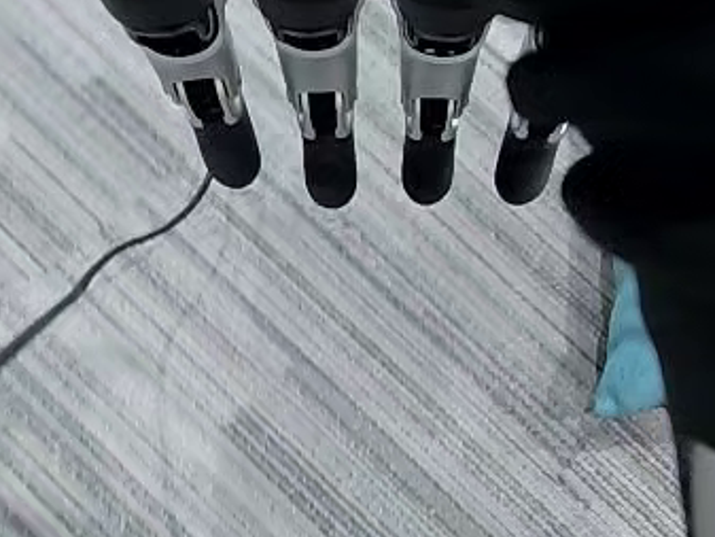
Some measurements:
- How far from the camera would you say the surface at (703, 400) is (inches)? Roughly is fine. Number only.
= 3
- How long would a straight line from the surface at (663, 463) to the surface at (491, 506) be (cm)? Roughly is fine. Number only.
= 16
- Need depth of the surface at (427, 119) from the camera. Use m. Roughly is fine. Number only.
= 0.17
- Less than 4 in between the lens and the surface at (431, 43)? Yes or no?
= No
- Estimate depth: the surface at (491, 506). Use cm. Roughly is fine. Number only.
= 57
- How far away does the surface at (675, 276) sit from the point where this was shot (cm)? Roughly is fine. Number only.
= 6
